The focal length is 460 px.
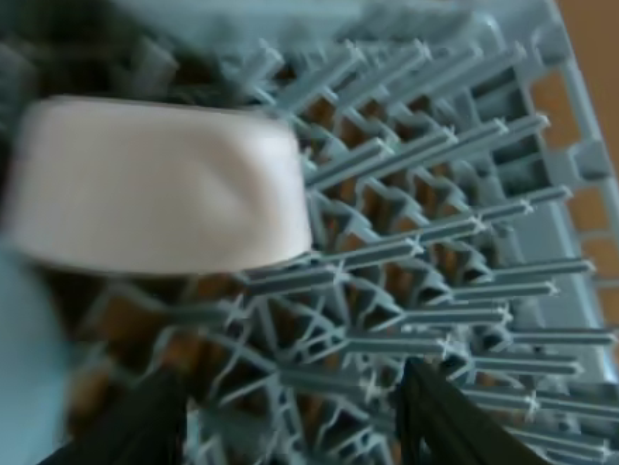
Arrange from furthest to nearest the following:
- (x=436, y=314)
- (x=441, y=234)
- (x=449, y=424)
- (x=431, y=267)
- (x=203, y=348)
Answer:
1. (x=431, y=267)
2. (x=436, y=314)
3. (x=441, y=234)
4. (x=203, y=348)
5. (x=449, y=424)

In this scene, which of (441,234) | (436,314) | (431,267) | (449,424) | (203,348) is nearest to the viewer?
(449,424)

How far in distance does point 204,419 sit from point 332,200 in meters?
0.155

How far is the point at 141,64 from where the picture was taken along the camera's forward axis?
0.244 meters

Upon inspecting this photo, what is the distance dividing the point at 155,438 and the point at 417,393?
46 mm

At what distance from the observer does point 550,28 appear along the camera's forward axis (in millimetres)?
358

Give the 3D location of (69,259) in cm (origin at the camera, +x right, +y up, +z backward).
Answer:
(-7.2, -0.8, -13.3)

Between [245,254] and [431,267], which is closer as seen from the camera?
[245,254]

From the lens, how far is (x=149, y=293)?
0.240 metres

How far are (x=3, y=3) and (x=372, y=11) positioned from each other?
0.712ft

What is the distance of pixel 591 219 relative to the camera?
36.6 cm

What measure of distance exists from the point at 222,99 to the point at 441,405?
0.242 meters

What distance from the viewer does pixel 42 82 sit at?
227 millimetres

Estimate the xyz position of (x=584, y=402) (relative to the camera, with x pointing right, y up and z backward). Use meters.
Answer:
(0.214, -0.132, -0.366)

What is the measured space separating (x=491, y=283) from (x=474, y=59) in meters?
0.173

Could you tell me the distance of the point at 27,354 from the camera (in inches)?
5.71

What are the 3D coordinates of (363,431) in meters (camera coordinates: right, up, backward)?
(0.034, -0.126, -0.290)

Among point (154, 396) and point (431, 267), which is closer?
point (154, 396)

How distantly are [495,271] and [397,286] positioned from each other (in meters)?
0.100

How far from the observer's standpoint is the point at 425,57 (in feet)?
0.869

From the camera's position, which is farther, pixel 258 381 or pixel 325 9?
pixel 325 9

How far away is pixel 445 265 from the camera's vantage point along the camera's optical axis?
35.4cm

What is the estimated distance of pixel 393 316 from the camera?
1.054 ft
